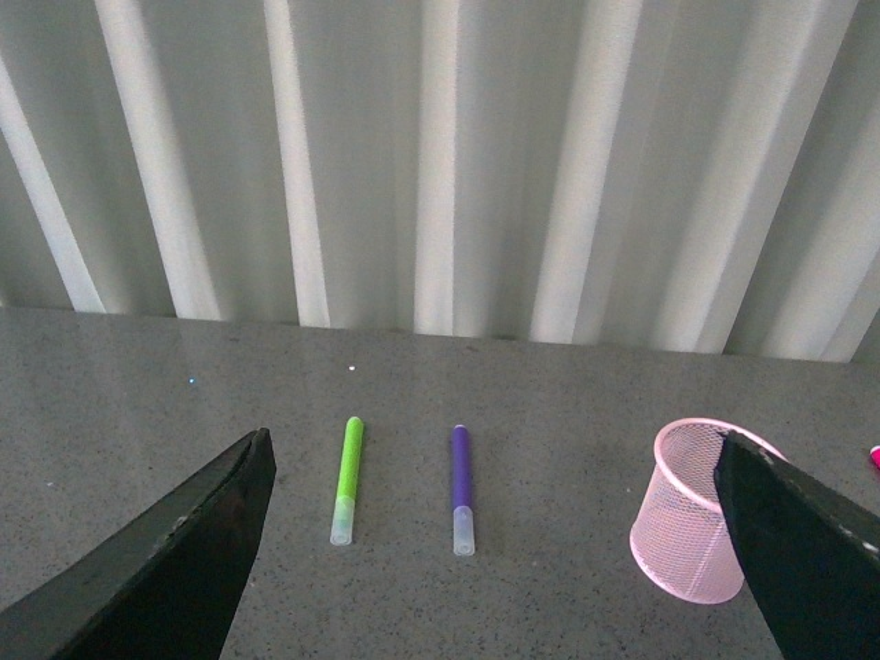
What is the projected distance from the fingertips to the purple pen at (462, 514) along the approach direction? 22.1 centimeters
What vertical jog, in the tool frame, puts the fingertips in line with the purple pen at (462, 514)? down by 26.1 centimeters
